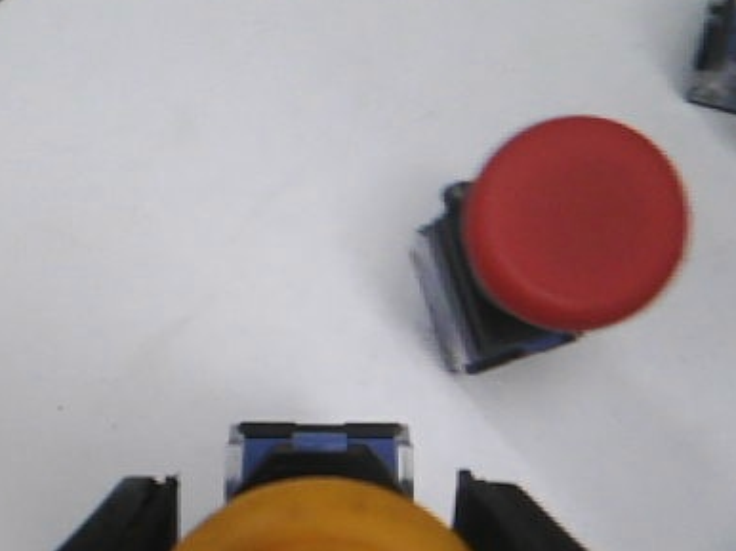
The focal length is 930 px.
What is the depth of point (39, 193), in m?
0.231
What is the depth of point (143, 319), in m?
0.228
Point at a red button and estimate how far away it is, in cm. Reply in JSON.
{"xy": [576, 212], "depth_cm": 15.7}
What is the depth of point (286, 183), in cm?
23.4
